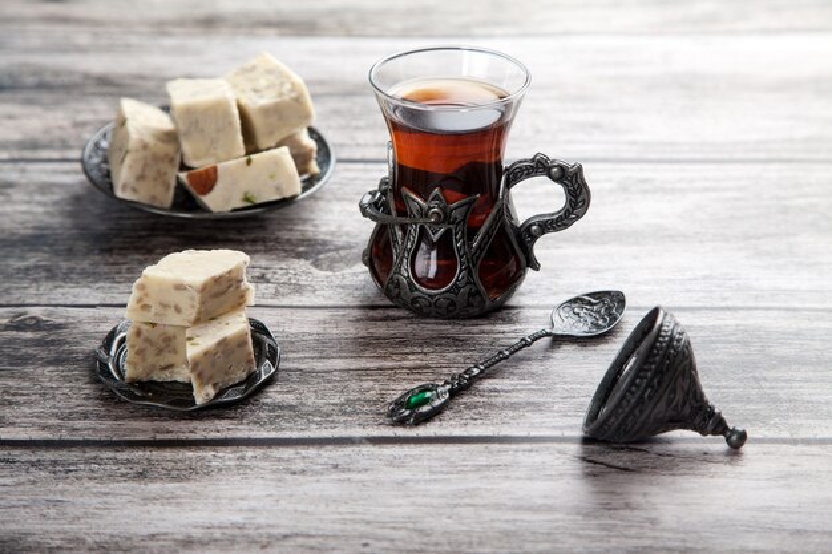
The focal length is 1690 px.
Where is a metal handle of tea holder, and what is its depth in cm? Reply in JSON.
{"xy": [556, 217], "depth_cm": 66.0}
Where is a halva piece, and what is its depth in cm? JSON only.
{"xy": [190, 287], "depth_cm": 61.2}
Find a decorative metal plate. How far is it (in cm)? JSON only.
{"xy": [182, 195], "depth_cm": 75.8}
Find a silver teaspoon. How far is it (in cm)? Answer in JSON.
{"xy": [562, 326], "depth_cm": 67.0}
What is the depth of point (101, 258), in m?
0.723
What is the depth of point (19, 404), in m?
0.628
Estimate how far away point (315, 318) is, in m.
0.681
